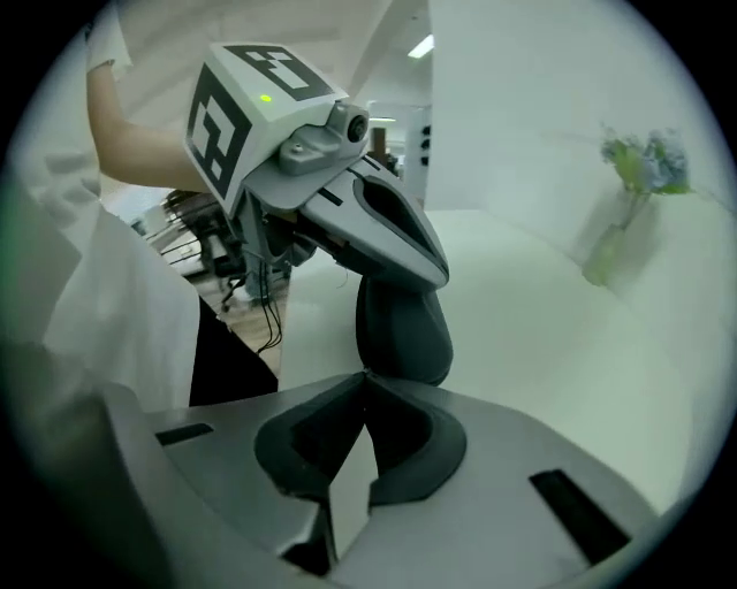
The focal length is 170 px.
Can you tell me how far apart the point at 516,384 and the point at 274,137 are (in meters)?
0.256

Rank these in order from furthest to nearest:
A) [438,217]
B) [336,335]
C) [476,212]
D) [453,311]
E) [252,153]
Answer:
[476,212]
[438,217]
[453,311]
[336,335]
[252,153]

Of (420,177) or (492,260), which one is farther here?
(420,177)

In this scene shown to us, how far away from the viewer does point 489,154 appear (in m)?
0.425

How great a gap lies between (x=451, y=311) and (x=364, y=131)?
199 millimetres

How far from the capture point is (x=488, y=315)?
0.186 m

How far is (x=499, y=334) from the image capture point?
16.4cm

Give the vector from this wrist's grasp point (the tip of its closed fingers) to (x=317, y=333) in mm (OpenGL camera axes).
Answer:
(-46, 7, -68)

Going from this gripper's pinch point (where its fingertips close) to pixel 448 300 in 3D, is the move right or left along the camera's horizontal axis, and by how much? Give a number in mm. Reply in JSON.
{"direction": "right", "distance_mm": 110}

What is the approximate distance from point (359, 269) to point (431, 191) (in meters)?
0.924

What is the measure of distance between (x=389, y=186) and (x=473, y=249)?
0.273 meters

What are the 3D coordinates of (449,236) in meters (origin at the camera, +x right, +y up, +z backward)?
(0.182, 0.118, -0.357)

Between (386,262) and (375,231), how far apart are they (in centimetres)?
2.0

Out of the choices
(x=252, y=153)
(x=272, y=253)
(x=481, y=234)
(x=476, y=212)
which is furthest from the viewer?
(x=476, y=212)

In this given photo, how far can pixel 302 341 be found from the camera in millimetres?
166

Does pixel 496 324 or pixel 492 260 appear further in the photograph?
pixel 492 260

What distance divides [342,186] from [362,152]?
47 millimetres

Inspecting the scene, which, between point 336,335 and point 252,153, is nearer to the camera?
point 252,153

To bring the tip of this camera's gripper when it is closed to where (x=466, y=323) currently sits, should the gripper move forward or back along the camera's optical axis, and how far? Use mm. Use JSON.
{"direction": "forward", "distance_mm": 73}

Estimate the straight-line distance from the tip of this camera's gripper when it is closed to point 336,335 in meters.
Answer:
0.070

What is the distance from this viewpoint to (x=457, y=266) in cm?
26.7

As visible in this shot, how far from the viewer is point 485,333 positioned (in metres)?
0.168

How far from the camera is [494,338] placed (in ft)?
0.529

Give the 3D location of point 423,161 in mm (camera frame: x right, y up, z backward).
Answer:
(1147, 2646, -3030)

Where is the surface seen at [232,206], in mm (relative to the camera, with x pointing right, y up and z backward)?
(-81, 49, -82)

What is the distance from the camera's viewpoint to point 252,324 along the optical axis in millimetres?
930

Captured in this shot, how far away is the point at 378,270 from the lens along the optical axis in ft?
0.359
